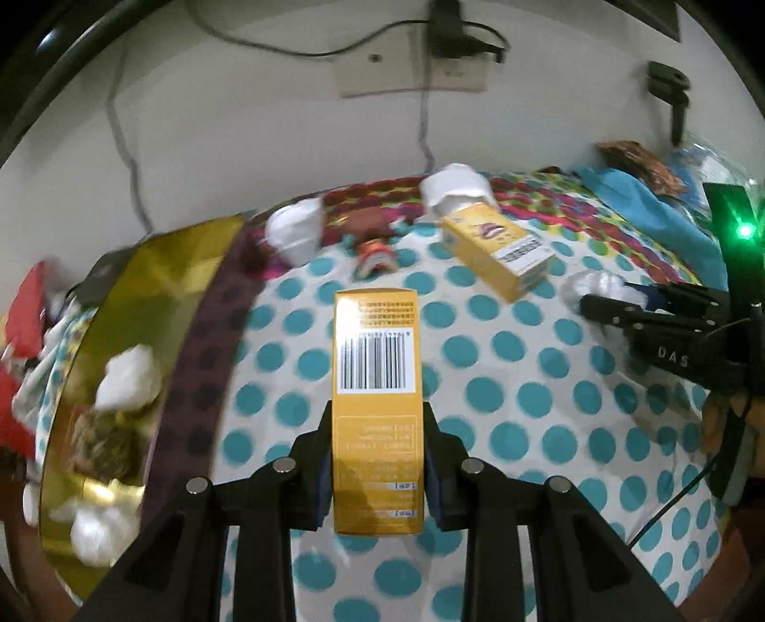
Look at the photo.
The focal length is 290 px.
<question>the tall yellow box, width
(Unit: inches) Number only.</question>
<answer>1.1</answer>
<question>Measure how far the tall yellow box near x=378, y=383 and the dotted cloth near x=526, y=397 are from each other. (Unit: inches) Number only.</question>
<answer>4.5</answer>
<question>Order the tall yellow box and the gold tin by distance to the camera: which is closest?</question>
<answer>tall yellow box</answer>
